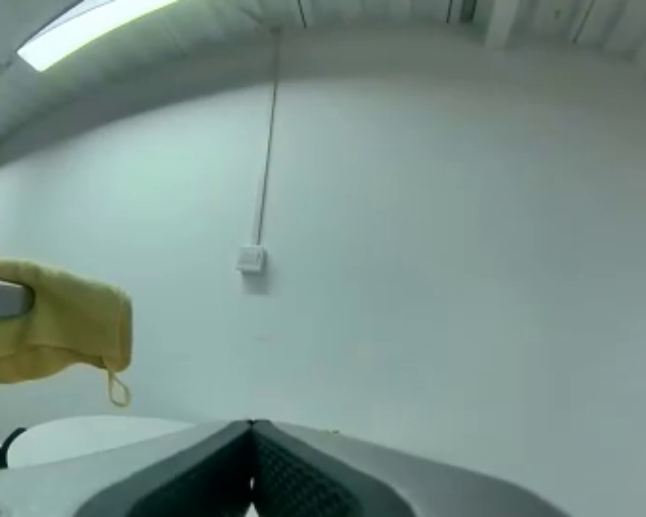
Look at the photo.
Compared with the point at (103, 189), is the point at (468, 284) closer to the camera?
A. No B. Yes
=> B.
Depth of the point at (19, 424) from the viewer?
A. 55.6 cm B. 84.6 cm C. 36.6 cm D. 128.6 cm
=> B.
i need the depth for the point at (418, 164)
A. 62.1 cm B. 158.6 cm C. 38.8 cm D. 99.2 cm
=> D.
Quick one: depth of the point at (0, 128)?
A. 72.8 cm B. 149.6 cm
=> B.
Compute the depth of the point at (426, 272) in camera coordinates.
A. 26.6 cm B. 89.7 cm C. 39.8 cm D. 59.8 cm
=> B.
depth from camera for the point at (253, 223)
A. 99.9 cm B. 22.4 cm C. 10.6 cm D. 47.3 cm
=> A.
how far is the point at (253, 223) from the point at (0, 128) in real life
A. 177.6 cm B. 470.2 cm C. 289.0 cm
=> C.
